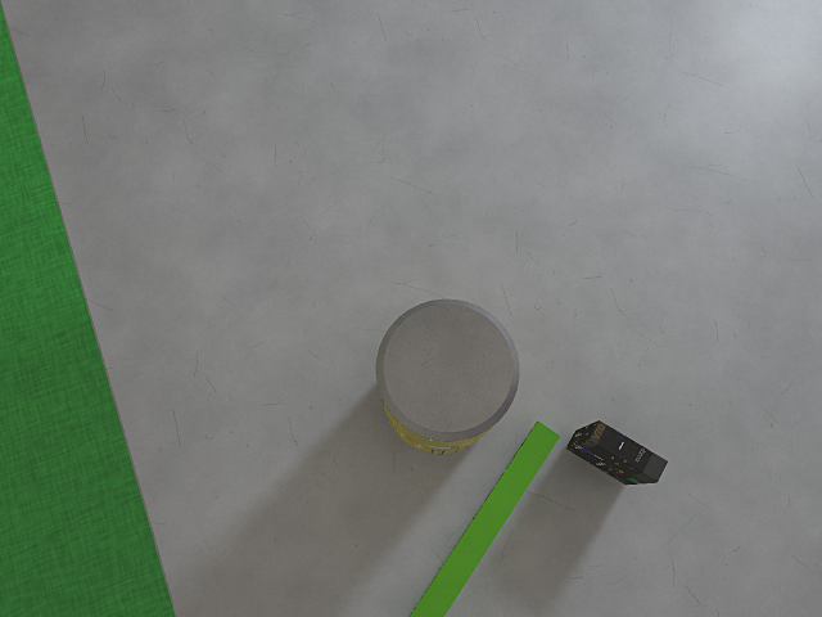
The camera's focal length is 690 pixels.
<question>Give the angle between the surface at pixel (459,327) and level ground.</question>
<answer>0°</answer>
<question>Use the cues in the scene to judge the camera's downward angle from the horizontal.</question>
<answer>75°</answer>
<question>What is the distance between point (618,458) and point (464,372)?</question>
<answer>10.9 cm</answer>
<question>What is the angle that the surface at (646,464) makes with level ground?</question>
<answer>1°</answer>
